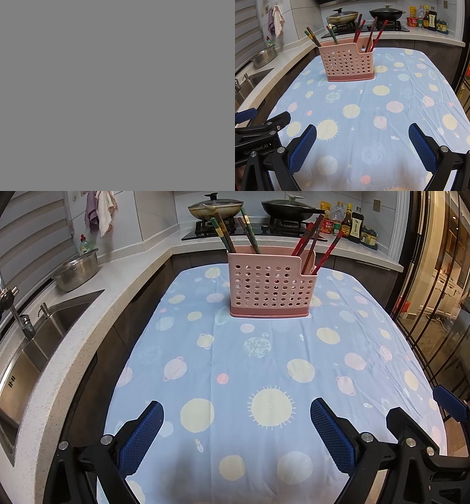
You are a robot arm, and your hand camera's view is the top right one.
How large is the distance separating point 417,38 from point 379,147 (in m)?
0.806

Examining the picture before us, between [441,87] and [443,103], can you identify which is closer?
[443,103]

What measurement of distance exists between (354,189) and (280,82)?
23.50 inches

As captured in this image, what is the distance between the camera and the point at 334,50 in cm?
35.3

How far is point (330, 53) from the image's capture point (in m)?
0.364

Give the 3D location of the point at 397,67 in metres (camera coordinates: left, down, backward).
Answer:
(-0.190, -0.118, -0.450)

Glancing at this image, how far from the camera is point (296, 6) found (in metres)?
0.687

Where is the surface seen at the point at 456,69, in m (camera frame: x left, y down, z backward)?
(-1.003, -0.254, -0.742)

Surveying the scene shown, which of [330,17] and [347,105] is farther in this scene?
[330,17]

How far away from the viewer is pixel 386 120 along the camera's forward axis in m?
0.275

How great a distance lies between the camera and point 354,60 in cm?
37.3

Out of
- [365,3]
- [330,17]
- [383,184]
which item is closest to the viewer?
[383,184]

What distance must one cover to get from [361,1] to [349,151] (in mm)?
1401

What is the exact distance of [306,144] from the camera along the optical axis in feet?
0.279

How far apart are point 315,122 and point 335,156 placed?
117mm

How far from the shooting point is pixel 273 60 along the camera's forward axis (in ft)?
2.460

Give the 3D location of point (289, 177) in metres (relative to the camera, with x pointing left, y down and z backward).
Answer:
(0.036, 0.045, -0.044)

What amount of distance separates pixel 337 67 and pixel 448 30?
4.004 feet

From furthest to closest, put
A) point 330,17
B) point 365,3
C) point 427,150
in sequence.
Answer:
point 365,3 → point 330,17 → point 427,150

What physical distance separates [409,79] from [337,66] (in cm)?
27.0

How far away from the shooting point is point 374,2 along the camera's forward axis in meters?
0.956

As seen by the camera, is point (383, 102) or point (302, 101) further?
point (302, 101)

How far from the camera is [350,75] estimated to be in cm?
41.8
